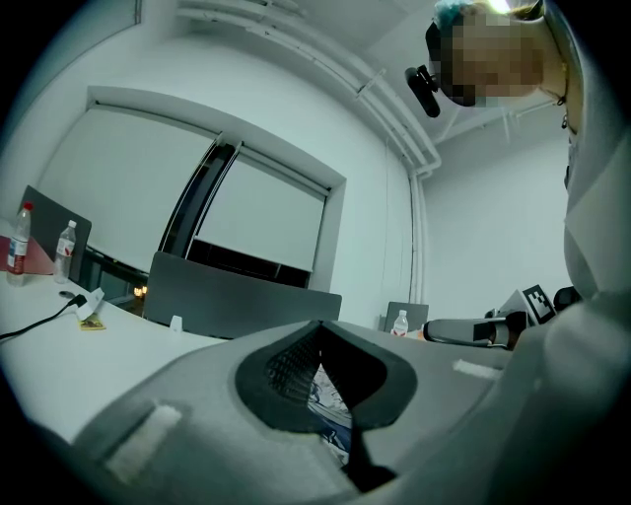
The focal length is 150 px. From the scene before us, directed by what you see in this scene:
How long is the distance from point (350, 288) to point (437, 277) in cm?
125.7

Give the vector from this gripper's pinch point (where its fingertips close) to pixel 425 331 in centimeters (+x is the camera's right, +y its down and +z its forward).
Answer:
(14.4, 6.1, 5.6)

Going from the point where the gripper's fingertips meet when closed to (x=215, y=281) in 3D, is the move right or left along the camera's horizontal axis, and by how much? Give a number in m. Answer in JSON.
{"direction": "left", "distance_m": 0.352}

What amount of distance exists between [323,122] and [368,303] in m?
1.383

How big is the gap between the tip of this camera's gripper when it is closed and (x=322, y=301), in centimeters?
57.5

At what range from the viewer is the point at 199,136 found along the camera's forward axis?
59.9 cm

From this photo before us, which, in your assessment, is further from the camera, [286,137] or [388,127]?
[388,127]

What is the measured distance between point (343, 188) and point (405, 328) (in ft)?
2.936

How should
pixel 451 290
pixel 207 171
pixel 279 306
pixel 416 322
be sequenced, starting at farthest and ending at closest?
pixel 451 290 > pixel 416 322 > pixel 207 171 > pixel 279 306

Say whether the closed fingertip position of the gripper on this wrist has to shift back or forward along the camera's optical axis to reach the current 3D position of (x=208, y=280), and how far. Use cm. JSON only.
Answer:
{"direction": "forward", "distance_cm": 32.4}

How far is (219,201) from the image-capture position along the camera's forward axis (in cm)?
69.2

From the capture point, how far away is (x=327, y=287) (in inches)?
31.19

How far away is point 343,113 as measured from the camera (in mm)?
1124

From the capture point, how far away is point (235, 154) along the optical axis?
736 millimetres

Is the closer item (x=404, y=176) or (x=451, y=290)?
(x=451, y=290)

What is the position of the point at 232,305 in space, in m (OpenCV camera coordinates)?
(-0.296, 0.194, 0.466)

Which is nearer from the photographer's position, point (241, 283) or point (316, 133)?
point (241, 283)

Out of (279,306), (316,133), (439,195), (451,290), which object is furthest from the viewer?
(439,195)

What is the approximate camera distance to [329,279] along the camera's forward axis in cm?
79.9

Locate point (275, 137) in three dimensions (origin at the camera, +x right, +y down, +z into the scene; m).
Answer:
(-0.233, -0.642, 0.714)

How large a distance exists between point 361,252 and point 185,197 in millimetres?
1072

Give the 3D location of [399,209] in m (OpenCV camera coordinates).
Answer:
(0.857, -0.419, 1.390)

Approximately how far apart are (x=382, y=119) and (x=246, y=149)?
55.81 inches

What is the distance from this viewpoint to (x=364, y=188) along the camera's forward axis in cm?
106.9

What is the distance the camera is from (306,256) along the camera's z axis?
3.101 feet

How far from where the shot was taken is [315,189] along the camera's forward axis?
1.040 m

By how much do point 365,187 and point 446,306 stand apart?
146.6 centimetres
